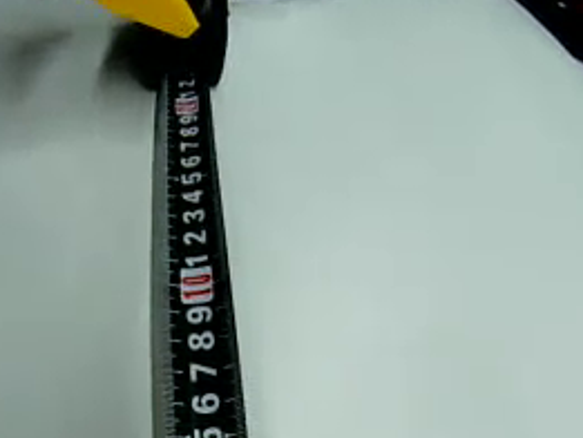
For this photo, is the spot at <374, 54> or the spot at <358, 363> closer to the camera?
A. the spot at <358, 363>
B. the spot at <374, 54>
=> A.
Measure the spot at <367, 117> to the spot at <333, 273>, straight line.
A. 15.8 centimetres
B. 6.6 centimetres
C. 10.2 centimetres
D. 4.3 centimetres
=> C.
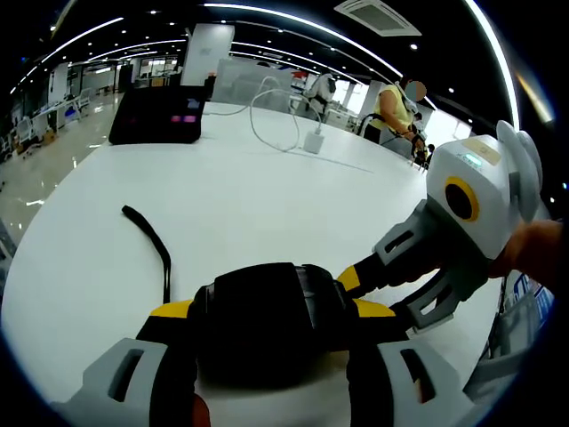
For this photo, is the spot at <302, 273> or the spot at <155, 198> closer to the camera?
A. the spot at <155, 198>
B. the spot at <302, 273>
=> B.
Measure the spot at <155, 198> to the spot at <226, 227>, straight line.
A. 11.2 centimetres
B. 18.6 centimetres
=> A.
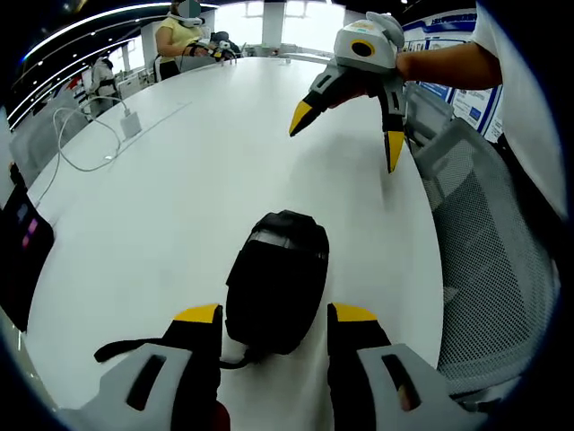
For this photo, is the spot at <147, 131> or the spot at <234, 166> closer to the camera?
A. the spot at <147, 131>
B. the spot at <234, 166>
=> B.
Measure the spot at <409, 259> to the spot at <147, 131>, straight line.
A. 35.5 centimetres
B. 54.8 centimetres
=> B.
